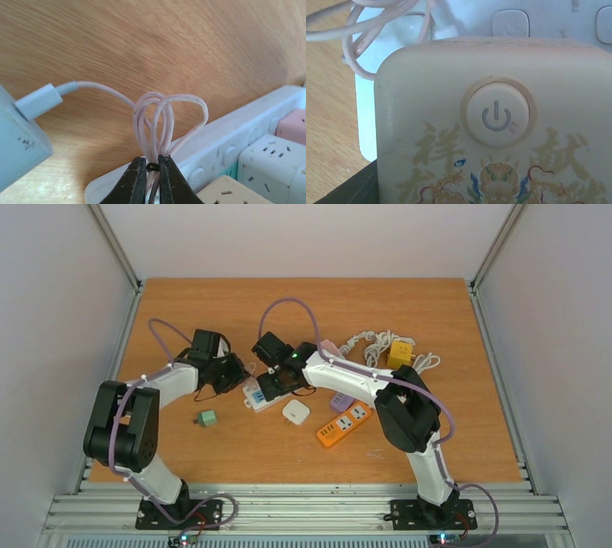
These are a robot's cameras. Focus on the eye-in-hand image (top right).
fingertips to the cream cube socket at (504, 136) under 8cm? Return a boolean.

True

